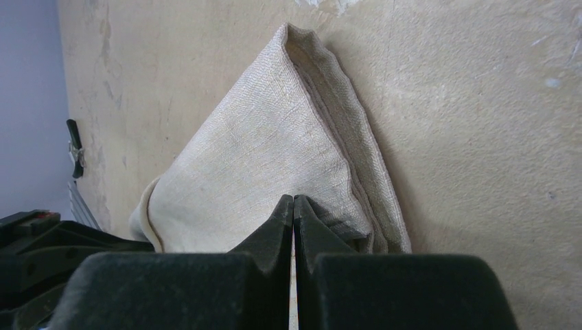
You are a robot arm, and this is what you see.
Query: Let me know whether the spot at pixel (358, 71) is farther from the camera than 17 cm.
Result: no
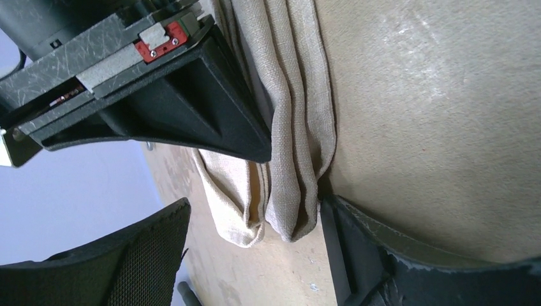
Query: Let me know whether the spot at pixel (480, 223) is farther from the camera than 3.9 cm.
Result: yes
